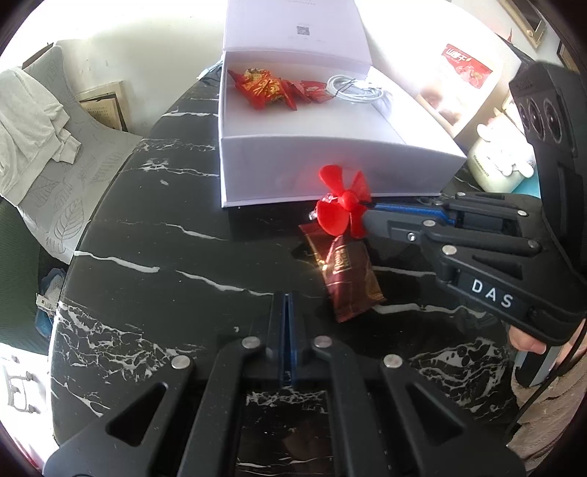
please estimate depth for the red fan at 341,206
a. 8 centimeters
b. 14 centimeters
b
How far is the red fan at 341,206 from the black marble table at 165,257?
a. 12 centimeters
b. 24 centimeters
c. 6 centimeters
a
Let me know the depth of the dark brown snack packet at 349,279.
a. 25 centimeters
b. 13 centimeters
c. 7 centimeters
d. 50 centimeters
b
what is distance of the surface at 182,75 to the camera
a. 20 centimeters
b. 31 centimeters
c. 49 centimeters
d. 13 centimeters
c
Which is closer: the black marble table at 165,257, the surface at 404,186?
a. the black marble table at 165,257
b. the surface at 404,186
a
What's the depth to the surface at 293,161?
a. 13 centimeters
b. 29 centimeters
a
Is the surface at 259,175 more distant from the camera than 30 centimeters?
a. Yes
b. No
b
Is it the surface at 374,75 or the surface at 234,314 that's closer to the camera?
a. the surface at 234,314
b. the surface at 374,75
a
